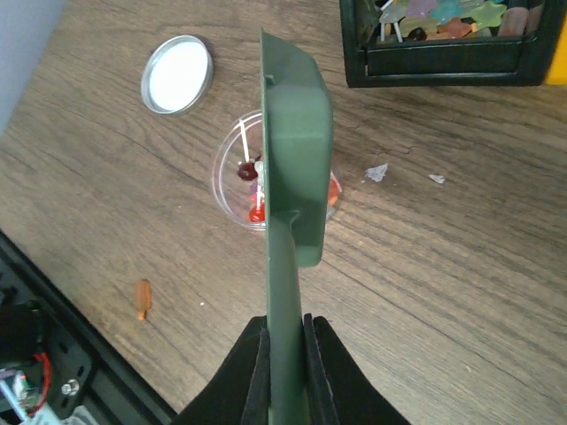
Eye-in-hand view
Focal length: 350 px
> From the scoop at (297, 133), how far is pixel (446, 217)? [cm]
17.0 cm
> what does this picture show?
a gripper holding a green tool over a clear container on a wooden-looking table, with a dark bin of small colourful pieces nearby.
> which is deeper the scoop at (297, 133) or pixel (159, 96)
Pixel (159, 96)
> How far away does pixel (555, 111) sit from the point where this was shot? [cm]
22.2 cm
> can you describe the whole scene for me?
a black gripper is holding a green tool with a long handle above a wood-grain surface. under the tool there's a clear round container with a few small red and dark pieces in it, with a round white lid-like disc nearby. a dark bin of colourful little pieces sits at the top right, and some black equipment is at the lower left.
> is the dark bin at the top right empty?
no, it has colourful pieces in it
